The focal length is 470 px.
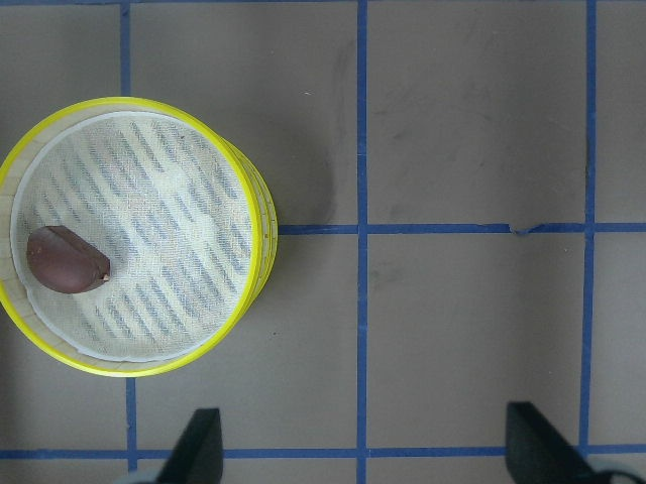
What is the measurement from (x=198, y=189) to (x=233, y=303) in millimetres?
101

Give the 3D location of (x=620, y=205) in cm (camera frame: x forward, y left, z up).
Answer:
(48.6, -30.8, 4.0)

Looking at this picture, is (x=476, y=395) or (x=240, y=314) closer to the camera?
(x=240, y=314)

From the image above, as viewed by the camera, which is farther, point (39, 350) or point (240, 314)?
point (39, 350)

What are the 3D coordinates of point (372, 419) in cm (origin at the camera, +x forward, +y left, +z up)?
(49.8, -5.2, -18.7)

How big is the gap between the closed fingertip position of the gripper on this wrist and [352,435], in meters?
0.369

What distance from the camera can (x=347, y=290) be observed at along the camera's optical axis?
19.26 inches

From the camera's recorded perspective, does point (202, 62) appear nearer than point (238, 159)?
No

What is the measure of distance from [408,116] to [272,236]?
18.7 centimetres

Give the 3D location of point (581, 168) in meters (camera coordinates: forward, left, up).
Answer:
(0.483, -0.266, 0.078)

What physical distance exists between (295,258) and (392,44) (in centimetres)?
23.9

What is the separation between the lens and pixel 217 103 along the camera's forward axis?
47.7 cm

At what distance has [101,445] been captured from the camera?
498mm

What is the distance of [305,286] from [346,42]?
0.253 m

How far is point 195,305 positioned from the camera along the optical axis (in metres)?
0.402

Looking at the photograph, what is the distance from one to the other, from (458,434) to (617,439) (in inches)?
6.76

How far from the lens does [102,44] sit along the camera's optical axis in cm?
47.3

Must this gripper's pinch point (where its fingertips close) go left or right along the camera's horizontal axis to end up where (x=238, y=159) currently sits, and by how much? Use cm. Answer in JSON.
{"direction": "left", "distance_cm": 8.0}

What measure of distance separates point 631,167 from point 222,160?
414 mm

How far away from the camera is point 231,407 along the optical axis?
1.629ft

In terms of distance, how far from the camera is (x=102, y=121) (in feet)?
1.263

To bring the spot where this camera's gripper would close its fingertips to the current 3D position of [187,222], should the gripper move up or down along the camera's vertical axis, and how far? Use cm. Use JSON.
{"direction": "up", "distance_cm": 7.6}

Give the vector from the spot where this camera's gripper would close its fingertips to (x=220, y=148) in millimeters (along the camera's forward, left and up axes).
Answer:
(197, 91, 130)

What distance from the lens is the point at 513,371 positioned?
1.626 feet

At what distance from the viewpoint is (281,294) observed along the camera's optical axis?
1.605 ft
